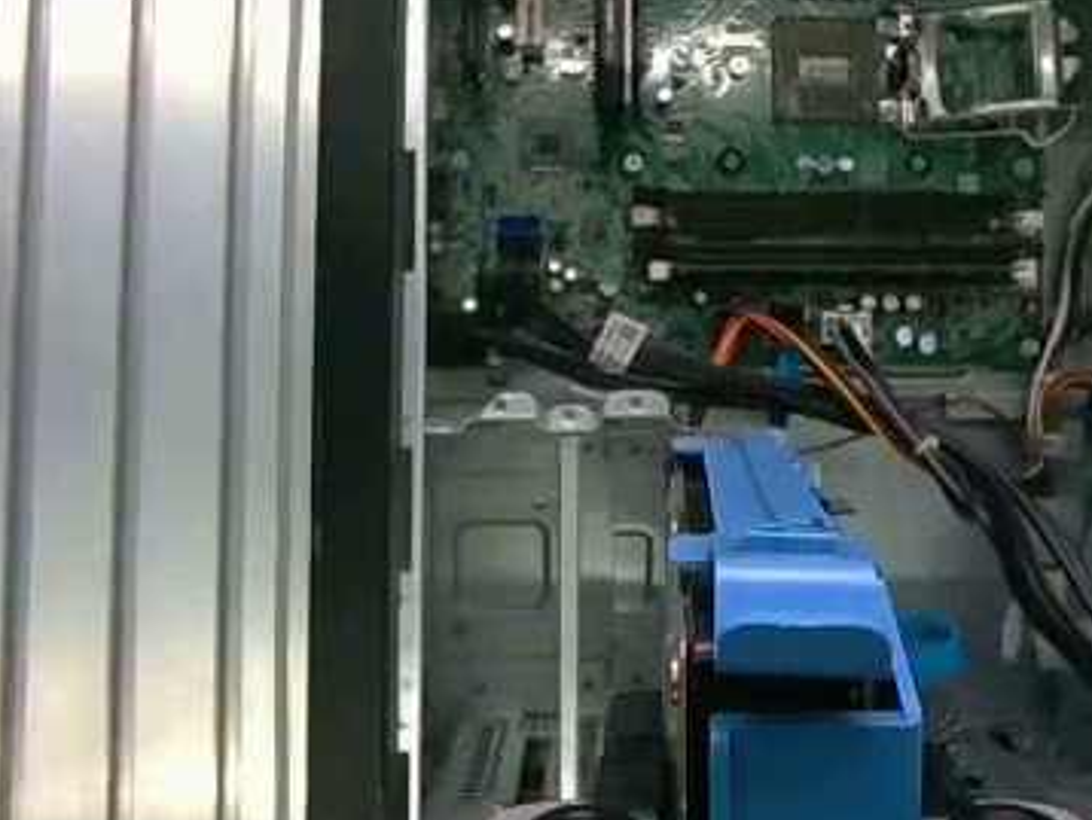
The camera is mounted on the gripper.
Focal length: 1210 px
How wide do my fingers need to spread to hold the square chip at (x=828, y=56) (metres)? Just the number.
0.043

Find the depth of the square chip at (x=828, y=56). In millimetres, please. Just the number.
484

